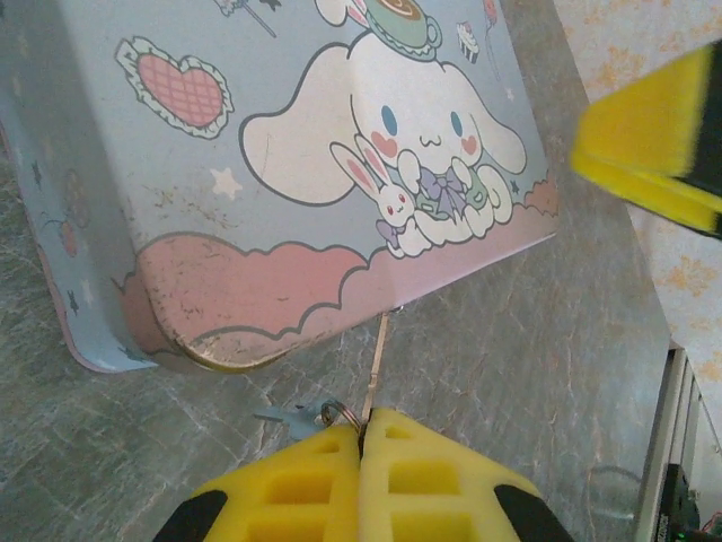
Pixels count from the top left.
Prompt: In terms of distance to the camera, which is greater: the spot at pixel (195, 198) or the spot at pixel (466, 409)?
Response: The spot at pixel (466, 409) is further.

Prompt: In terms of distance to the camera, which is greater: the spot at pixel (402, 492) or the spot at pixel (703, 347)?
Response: The spot at pixel (703, 347) is further.

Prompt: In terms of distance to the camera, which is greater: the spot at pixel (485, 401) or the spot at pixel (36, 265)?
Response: The spot at pixel (485, 401) is further.

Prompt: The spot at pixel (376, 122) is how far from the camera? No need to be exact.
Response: That's 112 millimetres.

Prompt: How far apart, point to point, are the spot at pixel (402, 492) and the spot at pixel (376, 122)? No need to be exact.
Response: Approximately 84 millimetres.

